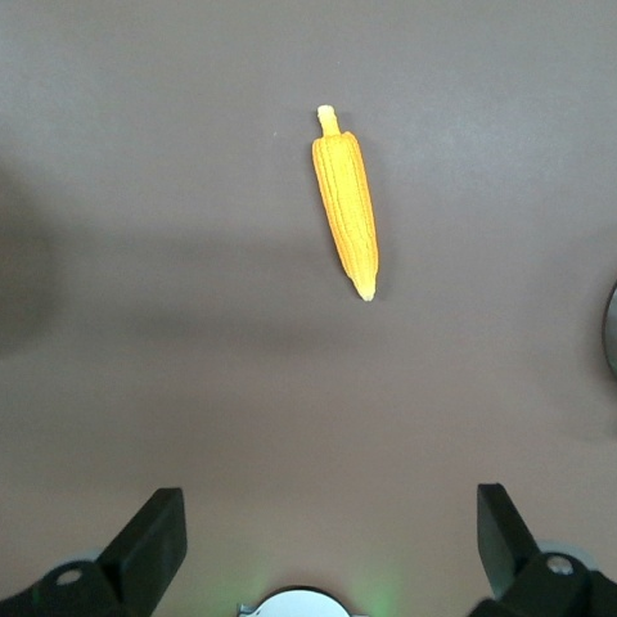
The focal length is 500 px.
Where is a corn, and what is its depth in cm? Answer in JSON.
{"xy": [338, 157], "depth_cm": 50.7}
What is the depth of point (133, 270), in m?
0.580
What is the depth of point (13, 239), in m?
0.573
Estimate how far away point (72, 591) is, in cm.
9.7
